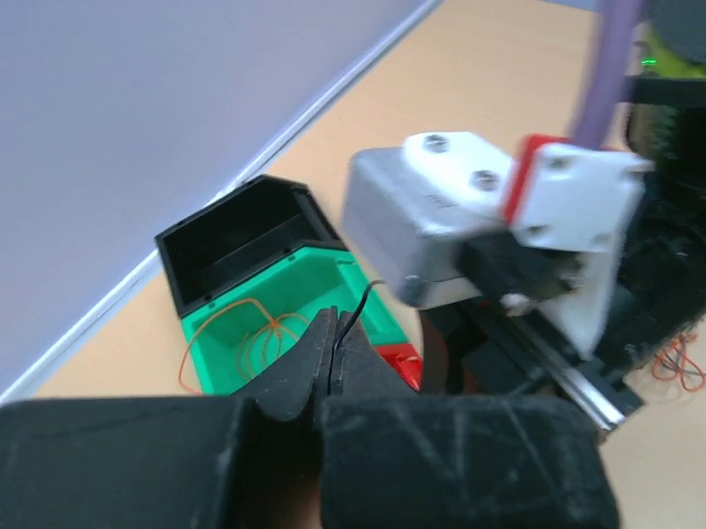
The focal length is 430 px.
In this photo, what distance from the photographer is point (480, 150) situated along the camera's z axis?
0.374ft

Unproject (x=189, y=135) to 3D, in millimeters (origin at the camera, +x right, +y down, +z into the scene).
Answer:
(-205, -166, 526)

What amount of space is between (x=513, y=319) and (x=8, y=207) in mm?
493

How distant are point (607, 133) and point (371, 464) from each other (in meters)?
0.088

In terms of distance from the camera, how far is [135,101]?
1.508 ft

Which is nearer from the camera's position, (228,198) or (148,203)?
(228,198)

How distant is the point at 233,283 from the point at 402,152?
0.329 metres

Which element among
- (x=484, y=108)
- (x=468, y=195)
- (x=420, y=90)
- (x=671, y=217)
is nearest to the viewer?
(x=468, y=195)

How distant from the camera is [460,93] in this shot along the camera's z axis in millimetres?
585

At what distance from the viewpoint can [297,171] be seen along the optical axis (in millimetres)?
580

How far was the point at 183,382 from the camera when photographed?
462 millimetres

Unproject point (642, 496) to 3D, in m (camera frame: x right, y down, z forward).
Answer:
(0.219, 0.173, 0.327)

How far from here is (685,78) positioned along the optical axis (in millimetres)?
105

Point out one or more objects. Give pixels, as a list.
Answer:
- orange wire [271, 325]

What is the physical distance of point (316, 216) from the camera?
48.8cm

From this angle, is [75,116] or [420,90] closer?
[75,116]

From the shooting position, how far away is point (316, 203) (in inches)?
19.64

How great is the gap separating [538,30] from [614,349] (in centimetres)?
62.1
